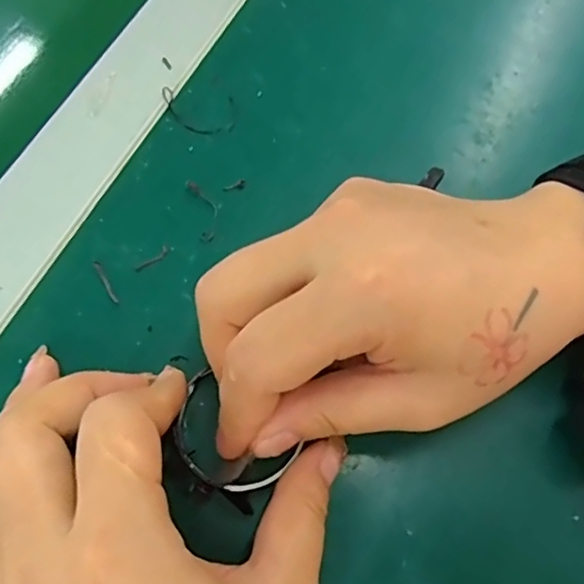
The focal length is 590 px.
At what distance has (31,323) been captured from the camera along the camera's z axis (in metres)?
0.220

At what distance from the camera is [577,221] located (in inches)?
7.11

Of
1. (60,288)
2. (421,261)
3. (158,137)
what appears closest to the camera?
(421,261)

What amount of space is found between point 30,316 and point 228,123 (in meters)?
0.114

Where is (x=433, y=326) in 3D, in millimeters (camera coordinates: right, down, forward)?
(37, 9, 154)

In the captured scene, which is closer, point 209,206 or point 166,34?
point 209,206

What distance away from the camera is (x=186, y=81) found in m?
0.265

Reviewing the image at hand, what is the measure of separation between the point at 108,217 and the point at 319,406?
0.121 m

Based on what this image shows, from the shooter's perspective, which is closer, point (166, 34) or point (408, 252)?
point (408, 252)

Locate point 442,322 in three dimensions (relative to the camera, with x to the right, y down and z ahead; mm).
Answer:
(39, 8, 154)

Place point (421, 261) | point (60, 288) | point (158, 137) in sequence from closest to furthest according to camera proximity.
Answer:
point (421, 261) < point (60, 288) < point (158, 137)

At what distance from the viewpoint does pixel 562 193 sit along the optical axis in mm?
193

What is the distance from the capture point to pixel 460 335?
15.7 cm

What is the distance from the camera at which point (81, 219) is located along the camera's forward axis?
23.8 centimetres

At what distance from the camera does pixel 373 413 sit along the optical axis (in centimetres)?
17.8

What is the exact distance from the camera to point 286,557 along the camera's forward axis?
165mm

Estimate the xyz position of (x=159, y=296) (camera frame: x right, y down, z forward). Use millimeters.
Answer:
(-51, 2, 227)

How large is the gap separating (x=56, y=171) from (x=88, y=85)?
0.153 ft

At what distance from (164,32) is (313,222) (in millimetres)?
157

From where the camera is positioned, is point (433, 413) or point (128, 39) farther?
point (128, 39)

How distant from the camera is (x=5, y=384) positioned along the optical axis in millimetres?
210

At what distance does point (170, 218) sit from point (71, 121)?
6.6 cm
